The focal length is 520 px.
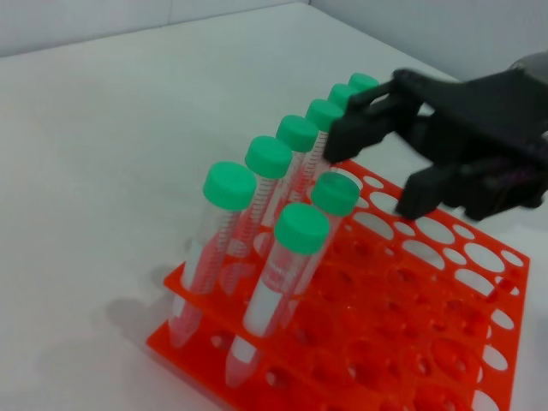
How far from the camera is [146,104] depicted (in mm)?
477

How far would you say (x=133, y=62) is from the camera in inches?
21.01

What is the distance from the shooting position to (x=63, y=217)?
13.12 inches

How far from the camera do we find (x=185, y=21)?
0.67 meters

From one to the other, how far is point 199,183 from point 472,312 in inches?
8.50

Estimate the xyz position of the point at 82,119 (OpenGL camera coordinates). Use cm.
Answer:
(-15.0, 7.2, -42.6)

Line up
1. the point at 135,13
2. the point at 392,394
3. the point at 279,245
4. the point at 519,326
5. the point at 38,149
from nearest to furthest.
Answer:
the point at 279,245
the point at 392,394
the point at 519,326
the point at 38,149
the point at 135,13

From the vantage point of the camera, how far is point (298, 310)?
0.28 m

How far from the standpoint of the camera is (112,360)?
0.872 feet

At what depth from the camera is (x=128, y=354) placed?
0.27m

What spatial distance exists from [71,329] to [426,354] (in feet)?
0.61

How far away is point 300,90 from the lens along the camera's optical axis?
620 mm

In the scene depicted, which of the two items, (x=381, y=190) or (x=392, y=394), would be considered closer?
(x=392, y=394)

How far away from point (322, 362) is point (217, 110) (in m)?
0.32

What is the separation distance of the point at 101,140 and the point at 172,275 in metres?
0.20

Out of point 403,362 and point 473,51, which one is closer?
point 403,362

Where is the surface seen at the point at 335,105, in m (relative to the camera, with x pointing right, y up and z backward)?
(0.040, 0.061, -0.312)

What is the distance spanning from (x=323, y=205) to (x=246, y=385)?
0.331 feet

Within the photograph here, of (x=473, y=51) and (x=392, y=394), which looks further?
(x=473, y=51)

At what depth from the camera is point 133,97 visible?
47.9cm

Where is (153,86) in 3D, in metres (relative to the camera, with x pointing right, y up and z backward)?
(-0.111, 0.117, -0.508)

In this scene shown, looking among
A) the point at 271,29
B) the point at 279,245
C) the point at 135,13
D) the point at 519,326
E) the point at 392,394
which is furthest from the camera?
the point at 271,29

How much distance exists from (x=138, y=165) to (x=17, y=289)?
146 mm
